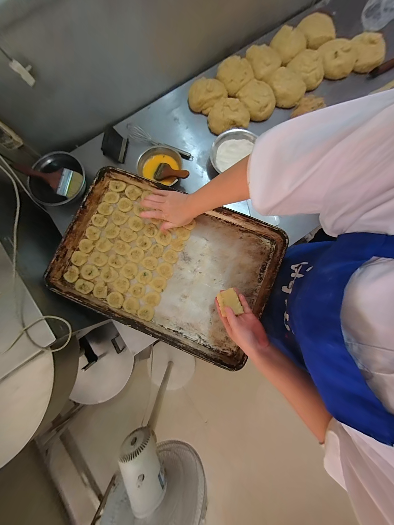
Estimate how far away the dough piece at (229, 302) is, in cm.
42.3
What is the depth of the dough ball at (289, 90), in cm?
65.5
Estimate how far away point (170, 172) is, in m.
0.60
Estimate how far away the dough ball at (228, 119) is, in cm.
64.7
